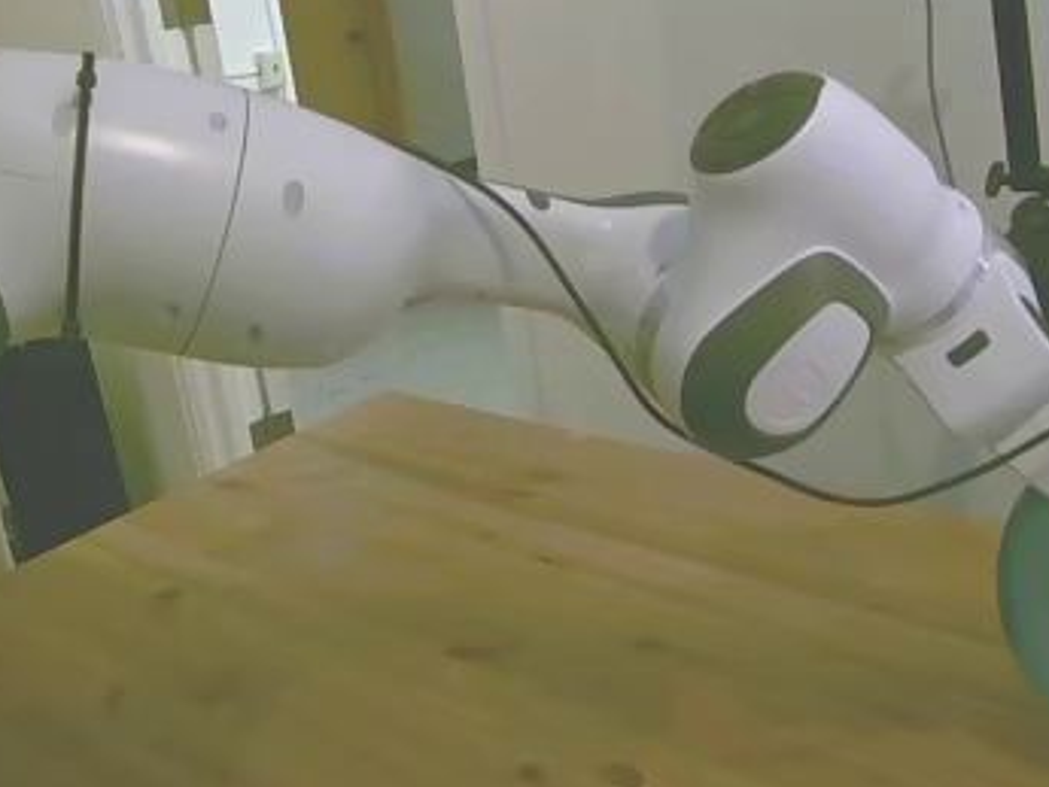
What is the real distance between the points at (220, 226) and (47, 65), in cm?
8.1
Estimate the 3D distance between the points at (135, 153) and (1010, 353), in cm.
39.3
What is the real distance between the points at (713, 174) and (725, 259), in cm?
3.9
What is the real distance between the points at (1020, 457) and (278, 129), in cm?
37.3
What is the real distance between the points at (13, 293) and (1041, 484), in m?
0.46
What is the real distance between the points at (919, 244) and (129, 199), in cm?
34.8
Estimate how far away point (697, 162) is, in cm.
54.9
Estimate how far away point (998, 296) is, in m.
0.57
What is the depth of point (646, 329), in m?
0.57
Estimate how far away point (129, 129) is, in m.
0.41
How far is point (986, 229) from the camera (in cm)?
58.4
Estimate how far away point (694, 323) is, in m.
0.54
